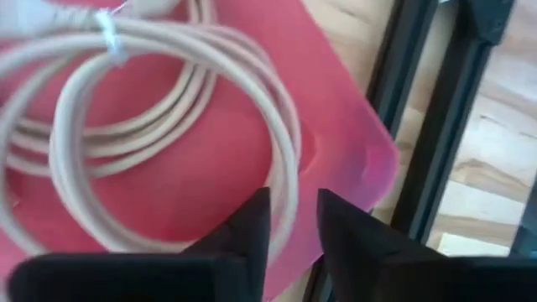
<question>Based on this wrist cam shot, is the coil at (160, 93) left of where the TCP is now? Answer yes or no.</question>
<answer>yes</answer>
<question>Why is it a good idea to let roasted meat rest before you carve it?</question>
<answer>Resting lets the juices settle back into the meat, so less runs out when it is cut.</answer>
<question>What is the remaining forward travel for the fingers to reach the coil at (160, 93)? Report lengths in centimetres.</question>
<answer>~5.8cm</answer>
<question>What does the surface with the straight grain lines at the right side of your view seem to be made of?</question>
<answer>Wood</answer>
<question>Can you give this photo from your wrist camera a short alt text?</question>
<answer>A coiled white cable lies on a pinkish-red surface, with dark gripper fingers at the bottom edge.</answer>
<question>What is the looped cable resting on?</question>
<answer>A pinkish-red sheet or tray</answer>
